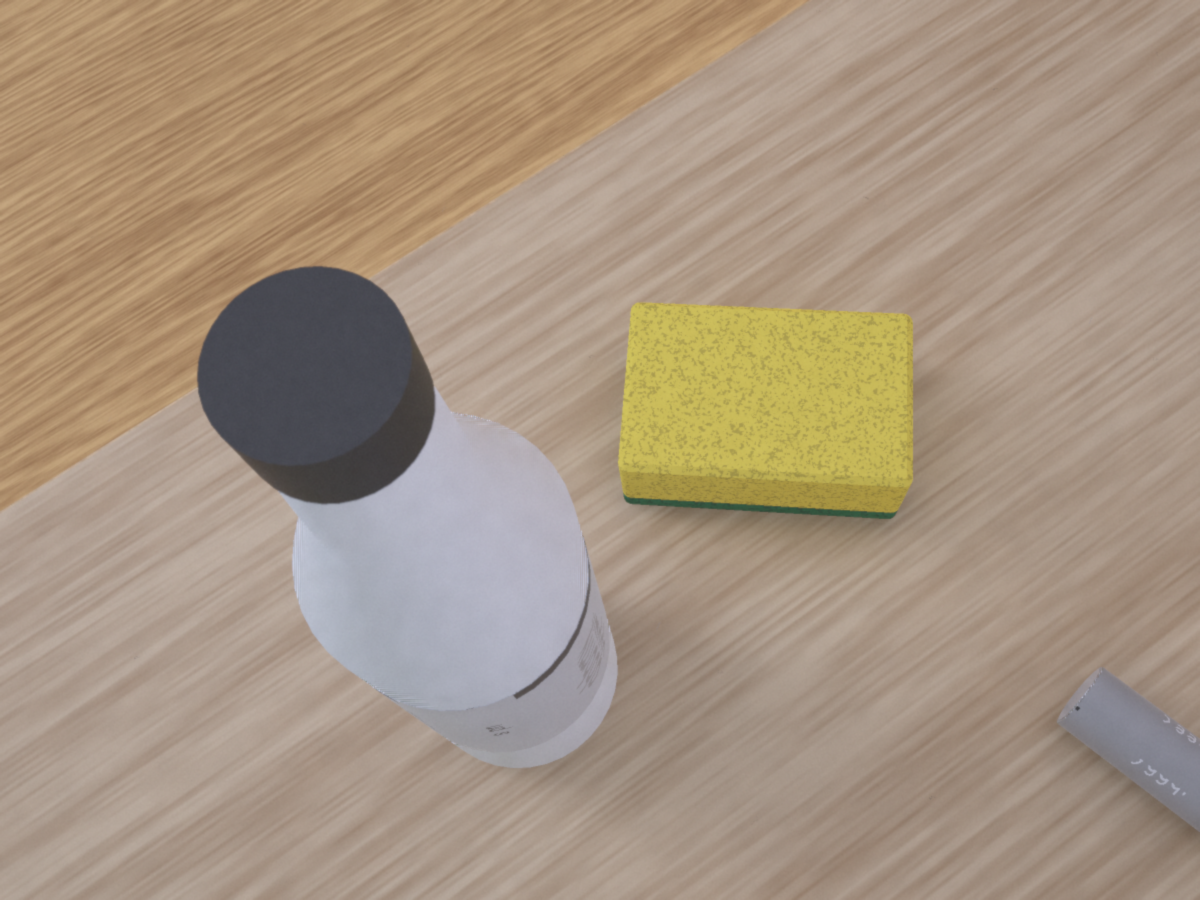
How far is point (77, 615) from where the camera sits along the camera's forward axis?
1.328ft

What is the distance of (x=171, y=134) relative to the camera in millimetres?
1197

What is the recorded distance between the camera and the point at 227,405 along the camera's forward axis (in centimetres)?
17.1

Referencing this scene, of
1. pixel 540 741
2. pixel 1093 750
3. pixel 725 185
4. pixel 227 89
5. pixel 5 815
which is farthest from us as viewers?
pixel 227 89

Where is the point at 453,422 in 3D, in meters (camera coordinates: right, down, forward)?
(-0.024, -0.004, 0.204)

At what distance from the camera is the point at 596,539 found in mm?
401

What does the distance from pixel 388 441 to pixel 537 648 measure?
0.091 m

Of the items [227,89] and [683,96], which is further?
[227,89]

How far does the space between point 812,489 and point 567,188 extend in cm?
14.8

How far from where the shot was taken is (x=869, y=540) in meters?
0.395

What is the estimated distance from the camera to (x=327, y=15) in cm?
123.3

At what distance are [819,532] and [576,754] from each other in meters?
0.103

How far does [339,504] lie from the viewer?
185mm

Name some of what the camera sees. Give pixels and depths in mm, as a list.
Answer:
- bottle [413,520]: 200 mm

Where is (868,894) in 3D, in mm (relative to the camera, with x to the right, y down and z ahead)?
(77, 127, 359)

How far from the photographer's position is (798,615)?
38.8 centimetres

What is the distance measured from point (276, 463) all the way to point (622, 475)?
21.7 centimetres

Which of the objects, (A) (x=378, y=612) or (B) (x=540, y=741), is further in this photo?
(B) (x=540, y=741)
